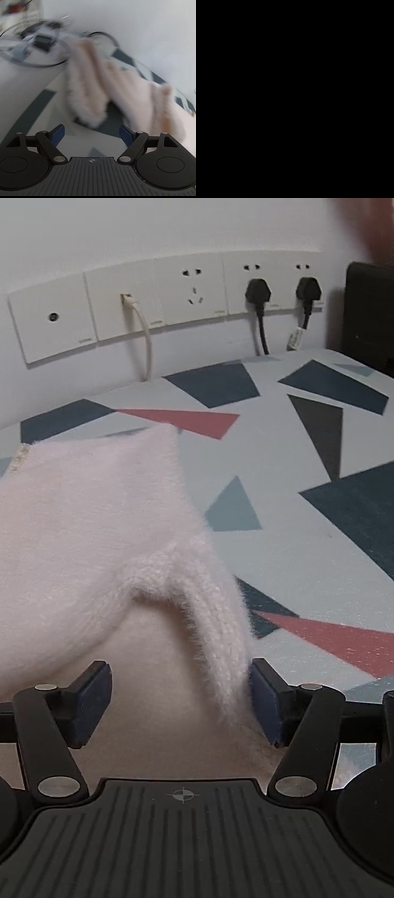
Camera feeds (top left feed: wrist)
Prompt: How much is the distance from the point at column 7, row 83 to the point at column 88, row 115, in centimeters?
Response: ~18.1 cm

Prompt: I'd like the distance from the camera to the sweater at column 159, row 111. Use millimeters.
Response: ~262 mm

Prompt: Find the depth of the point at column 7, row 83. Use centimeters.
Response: ~17.5 cm

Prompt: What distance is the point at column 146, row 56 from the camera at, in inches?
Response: ~17.4 in

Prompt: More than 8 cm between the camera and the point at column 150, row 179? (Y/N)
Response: N

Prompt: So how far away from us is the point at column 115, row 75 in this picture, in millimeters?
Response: ~263 mm

